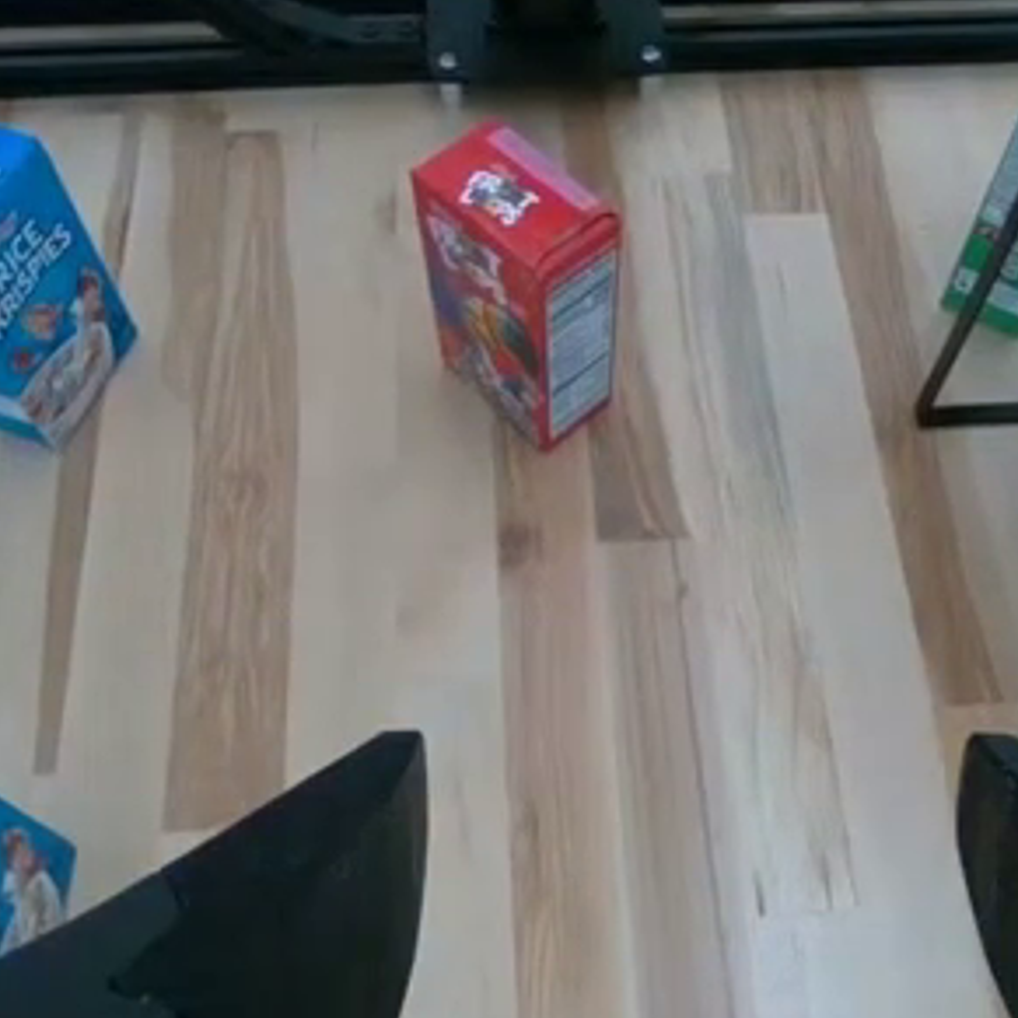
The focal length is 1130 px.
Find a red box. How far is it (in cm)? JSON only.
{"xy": [515, 229], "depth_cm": 41.5}
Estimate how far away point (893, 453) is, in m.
0.52
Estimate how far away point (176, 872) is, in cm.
7.4
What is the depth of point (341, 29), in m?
0.60
